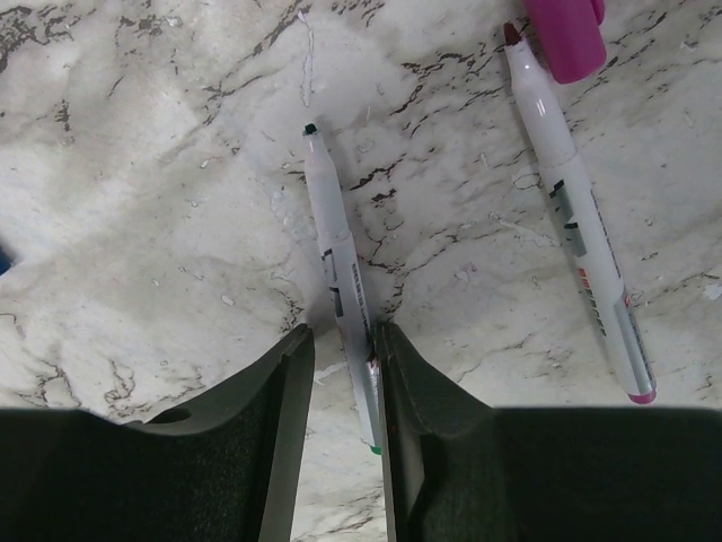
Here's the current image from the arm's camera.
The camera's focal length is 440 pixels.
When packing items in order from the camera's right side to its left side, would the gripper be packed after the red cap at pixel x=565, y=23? yes
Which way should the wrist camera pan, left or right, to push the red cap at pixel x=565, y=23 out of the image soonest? left
